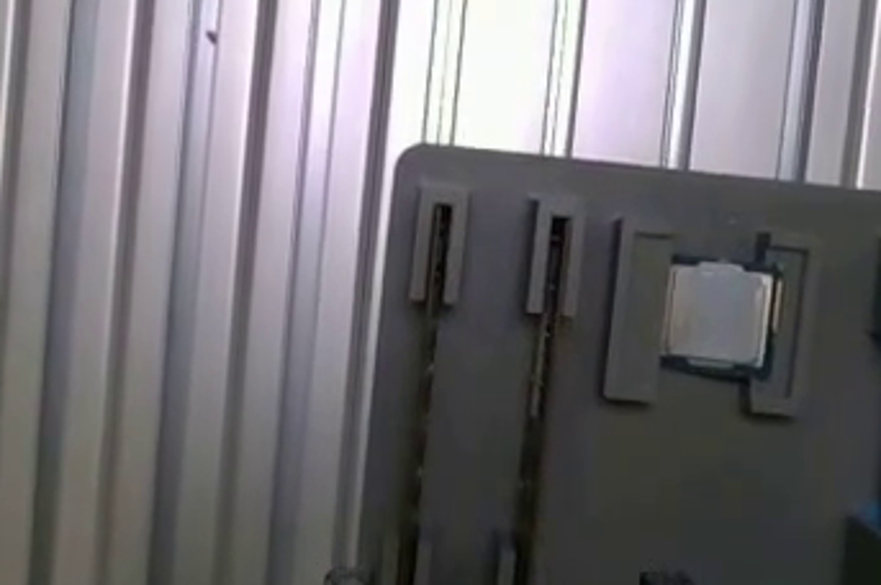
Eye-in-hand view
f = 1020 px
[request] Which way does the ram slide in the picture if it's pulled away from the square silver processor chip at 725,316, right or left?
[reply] left
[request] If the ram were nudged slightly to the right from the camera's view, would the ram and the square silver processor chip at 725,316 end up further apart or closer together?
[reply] closer together
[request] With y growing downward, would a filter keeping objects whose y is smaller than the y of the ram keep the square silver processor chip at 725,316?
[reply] yes
